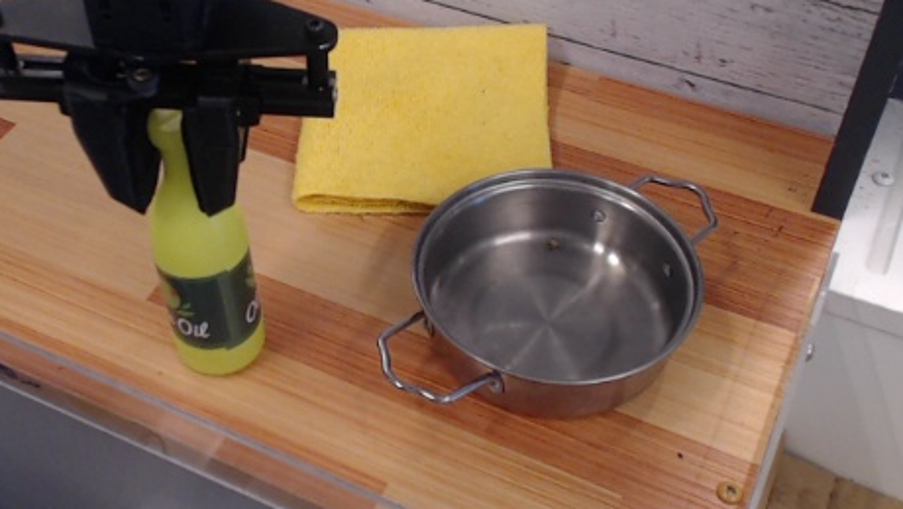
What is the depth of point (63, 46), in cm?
32.6
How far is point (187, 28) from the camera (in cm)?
31.6
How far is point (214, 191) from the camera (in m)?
0.361
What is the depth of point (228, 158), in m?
0.347
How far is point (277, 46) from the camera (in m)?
0.322
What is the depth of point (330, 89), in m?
0.337
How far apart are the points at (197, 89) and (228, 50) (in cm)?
2.1
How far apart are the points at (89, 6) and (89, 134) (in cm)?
4.6
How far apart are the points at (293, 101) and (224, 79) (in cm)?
2.1
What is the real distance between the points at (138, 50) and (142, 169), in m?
0.060
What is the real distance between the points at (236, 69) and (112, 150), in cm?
4.7
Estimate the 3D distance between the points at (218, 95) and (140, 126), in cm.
4.7
